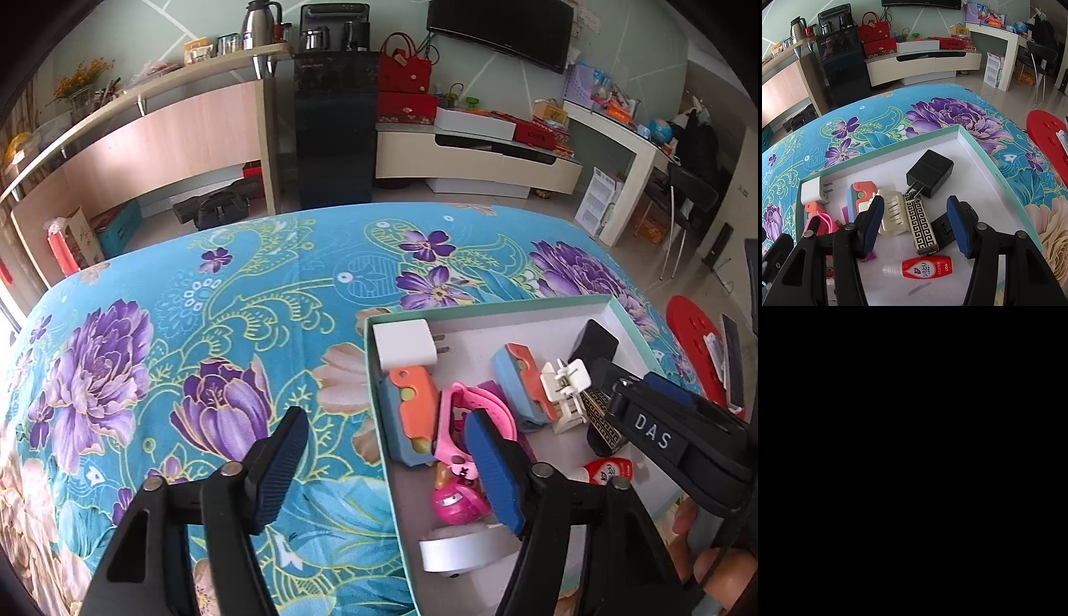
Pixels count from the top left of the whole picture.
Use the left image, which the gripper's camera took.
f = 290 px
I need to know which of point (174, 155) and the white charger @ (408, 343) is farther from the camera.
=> Point (174, 155).
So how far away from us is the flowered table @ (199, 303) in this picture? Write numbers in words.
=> Twenty-five centimetres.
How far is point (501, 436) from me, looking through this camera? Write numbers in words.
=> Nine centimetres.
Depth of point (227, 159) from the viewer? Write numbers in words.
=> One hundred centimetres.
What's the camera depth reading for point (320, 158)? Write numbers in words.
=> One hundred centimetres.
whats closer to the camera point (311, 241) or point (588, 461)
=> Point (588, 461).
